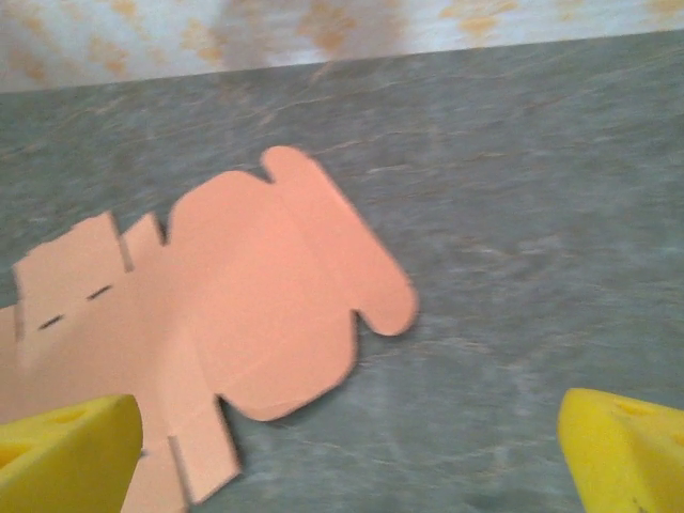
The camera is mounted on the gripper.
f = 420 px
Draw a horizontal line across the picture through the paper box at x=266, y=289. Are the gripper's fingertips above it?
No.
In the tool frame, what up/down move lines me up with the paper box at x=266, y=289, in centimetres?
It's 8.3 centimetres down.
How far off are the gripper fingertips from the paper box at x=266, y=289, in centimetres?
Something like 21.7 centimetres.
